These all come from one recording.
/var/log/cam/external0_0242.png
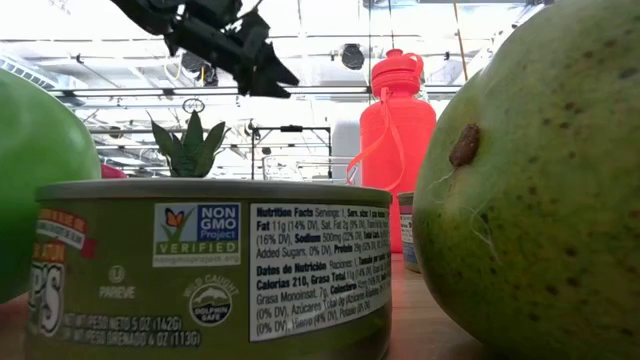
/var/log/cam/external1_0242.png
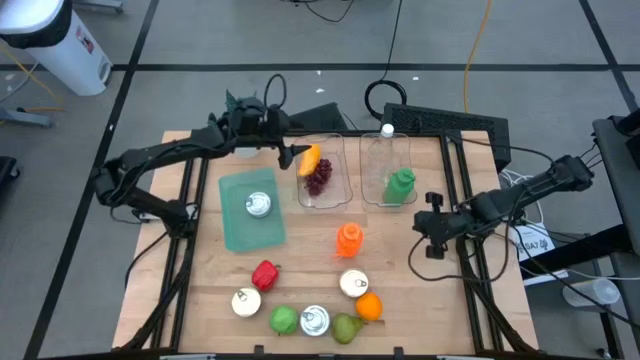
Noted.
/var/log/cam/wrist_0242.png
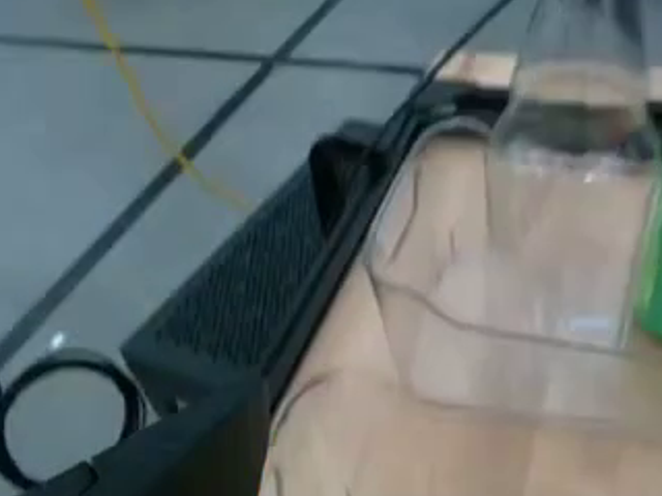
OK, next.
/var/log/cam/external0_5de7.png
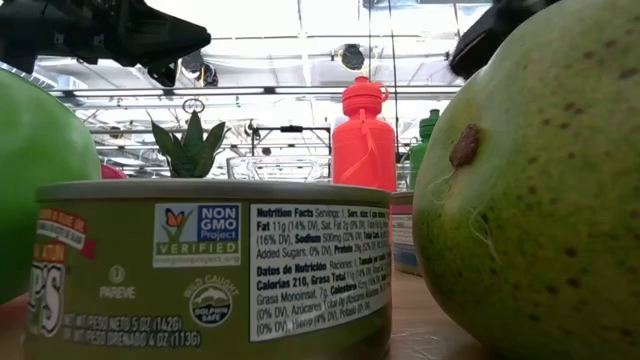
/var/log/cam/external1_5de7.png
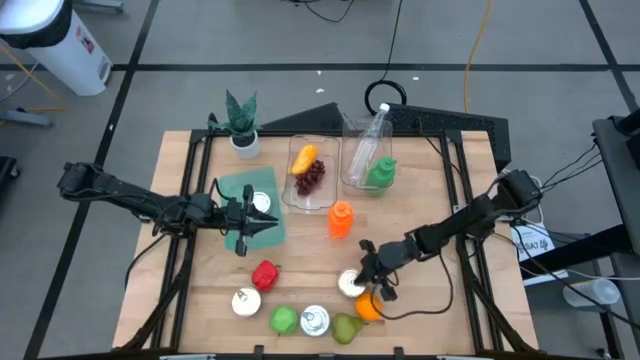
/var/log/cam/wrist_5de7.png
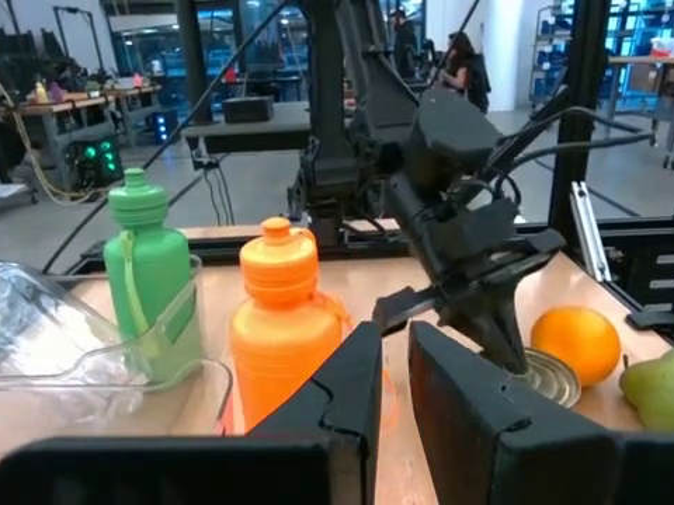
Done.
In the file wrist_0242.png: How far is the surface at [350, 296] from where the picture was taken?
49 cm
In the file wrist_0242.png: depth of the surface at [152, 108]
257 cm
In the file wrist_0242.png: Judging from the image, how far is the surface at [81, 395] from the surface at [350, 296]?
117 cm
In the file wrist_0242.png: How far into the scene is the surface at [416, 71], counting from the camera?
249 cm
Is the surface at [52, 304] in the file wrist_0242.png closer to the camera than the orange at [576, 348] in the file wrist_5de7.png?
no
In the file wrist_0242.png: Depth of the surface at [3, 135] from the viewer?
257 cm
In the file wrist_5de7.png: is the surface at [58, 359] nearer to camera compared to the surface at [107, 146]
yes
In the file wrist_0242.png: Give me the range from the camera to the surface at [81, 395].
149 cm
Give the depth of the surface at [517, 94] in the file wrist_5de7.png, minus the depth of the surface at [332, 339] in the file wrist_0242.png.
499 cm
